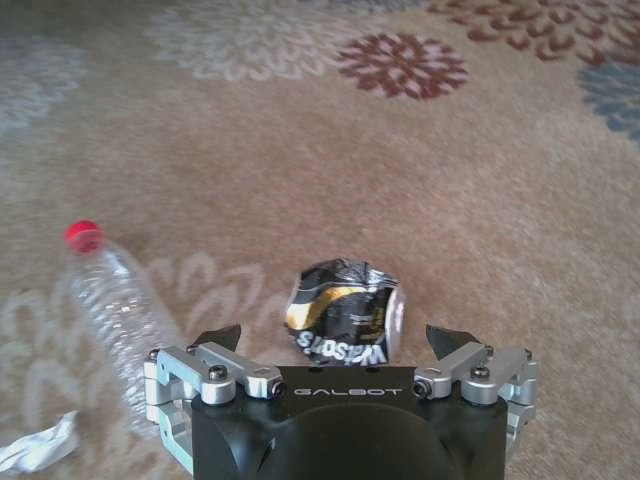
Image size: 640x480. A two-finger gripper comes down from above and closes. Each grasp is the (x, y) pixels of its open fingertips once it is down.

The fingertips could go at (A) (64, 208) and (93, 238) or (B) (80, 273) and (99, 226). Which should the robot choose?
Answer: B

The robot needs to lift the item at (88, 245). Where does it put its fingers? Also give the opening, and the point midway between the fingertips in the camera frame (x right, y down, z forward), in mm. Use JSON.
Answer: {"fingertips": [[64, 265], [115, 229]], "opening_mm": 59, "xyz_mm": [-231, 5, 400]}

